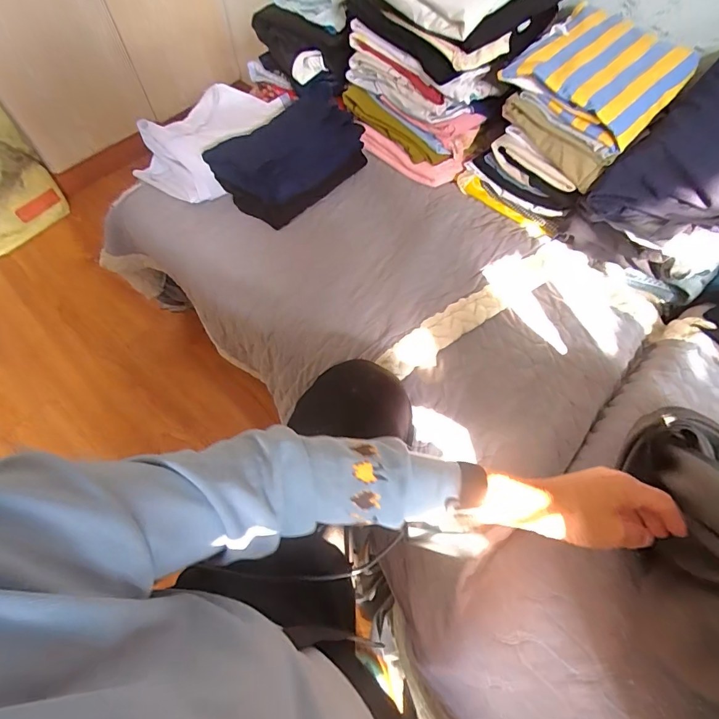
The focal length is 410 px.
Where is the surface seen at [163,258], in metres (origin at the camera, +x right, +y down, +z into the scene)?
(-0.404, -0.208, 0.850)

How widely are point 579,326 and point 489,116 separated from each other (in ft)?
1.298

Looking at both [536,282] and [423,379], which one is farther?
[536,282]

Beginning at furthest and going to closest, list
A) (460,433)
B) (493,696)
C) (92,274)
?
(92,274) > (460,433) > (493,696)

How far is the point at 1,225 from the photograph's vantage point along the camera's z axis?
1236 millimetres

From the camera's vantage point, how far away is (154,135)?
74.7 cm

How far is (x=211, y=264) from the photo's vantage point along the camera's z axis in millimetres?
678

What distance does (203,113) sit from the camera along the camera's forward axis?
0.832 m

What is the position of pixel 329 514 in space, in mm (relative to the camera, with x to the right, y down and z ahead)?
(-24, 126, 337)

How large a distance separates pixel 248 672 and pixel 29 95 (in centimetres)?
154.9

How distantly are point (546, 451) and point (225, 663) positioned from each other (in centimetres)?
41.8

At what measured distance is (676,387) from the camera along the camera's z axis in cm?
54.2

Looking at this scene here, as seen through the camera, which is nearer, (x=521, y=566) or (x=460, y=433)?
(x=521, y=566)

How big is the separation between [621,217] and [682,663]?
0.532m

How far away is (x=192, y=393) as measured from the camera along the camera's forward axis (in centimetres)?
100.8

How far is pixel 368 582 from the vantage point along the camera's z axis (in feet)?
2.585

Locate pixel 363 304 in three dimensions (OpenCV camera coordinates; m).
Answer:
(0.006, -0.081, 0.609)

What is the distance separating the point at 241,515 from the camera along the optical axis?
10.75 inches

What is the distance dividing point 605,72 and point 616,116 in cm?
7.2

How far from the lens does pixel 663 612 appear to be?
1.136 ft

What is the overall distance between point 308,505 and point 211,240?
541 mm

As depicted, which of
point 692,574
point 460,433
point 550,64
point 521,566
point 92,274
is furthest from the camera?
point 92,274

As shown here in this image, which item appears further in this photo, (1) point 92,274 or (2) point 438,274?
(1) point 92,274
